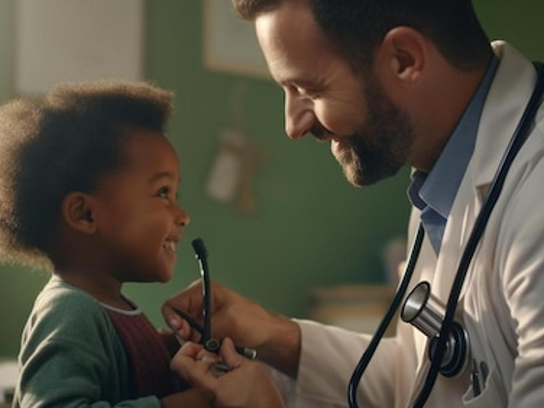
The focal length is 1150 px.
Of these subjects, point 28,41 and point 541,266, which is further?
point 28,41

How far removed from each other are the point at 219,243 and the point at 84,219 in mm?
2332

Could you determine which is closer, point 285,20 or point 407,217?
point 285,20

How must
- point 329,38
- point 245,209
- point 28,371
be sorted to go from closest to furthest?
point 28,371 → point 329,38 → point 245,209

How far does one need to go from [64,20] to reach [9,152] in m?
1.96

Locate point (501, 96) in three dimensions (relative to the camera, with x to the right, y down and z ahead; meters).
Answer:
(0.29, -0.14, 1.45)

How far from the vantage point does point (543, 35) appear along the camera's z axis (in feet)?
15.4

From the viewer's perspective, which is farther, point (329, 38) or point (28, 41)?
point (28, 41)

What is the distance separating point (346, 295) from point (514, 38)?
62.3 inches

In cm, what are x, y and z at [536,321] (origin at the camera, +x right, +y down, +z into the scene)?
(28, 13, 124)

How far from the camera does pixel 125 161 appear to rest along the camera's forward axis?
4.47 feet

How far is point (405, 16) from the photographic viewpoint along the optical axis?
4.73 ft

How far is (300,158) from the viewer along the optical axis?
397cm

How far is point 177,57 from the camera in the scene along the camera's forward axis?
3570 mm

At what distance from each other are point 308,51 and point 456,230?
293mm

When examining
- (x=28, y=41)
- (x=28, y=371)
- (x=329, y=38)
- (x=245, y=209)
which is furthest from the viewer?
(x=245, y=209)

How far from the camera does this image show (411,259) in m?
1.57

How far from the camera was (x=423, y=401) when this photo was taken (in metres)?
1.35

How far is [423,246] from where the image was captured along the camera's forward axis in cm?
162

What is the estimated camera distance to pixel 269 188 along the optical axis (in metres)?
3.86

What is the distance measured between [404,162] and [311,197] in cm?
248

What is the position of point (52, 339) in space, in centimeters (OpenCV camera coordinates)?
(-23, 14, 122)

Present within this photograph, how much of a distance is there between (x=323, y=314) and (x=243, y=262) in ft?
1.06
